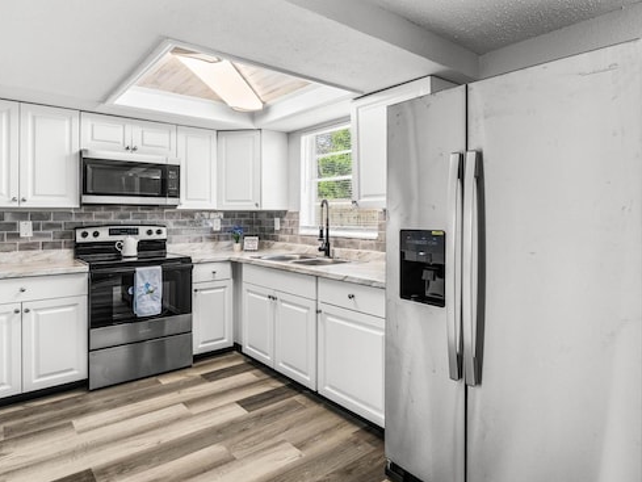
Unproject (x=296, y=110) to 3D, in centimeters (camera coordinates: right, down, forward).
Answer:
(-20, -103, 333)

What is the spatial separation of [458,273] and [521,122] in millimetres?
596

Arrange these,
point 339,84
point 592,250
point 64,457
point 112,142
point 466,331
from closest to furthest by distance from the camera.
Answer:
point 592,250 → point 466,331 → point 64,457 → point 339,84 → point 112,142

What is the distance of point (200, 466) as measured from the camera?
82.7 inches

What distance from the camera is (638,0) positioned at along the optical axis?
2.05 m

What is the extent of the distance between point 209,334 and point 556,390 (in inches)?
106

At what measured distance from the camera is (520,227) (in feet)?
5.21

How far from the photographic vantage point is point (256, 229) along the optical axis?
4.53 meters

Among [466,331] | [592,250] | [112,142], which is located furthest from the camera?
[112,142]

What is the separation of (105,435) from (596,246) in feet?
8.24

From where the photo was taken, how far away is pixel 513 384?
1.63m

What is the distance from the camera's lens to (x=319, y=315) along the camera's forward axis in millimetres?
2773

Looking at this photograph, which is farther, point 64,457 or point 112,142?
point 112,142

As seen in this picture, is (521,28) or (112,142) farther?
(112,142)

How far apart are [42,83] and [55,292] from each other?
136cm

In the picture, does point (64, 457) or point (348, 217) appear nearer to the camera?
point (64, 457)

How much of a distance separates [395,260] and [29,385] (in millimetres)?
2509

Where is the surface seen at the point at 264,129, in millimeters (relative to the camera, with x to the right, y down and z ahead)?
(-539, -1053, 3947)

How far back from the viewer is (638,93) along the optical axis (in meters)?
1.34

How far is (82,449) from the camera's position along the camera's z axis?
2188mm

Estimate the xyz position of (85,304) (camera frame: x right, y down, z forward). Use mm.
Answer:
(-1658, 444, 2883)

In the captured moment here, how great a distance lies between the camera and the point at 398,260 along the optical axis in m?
2.00

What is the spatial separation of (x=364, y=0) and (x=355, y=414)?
2.24m
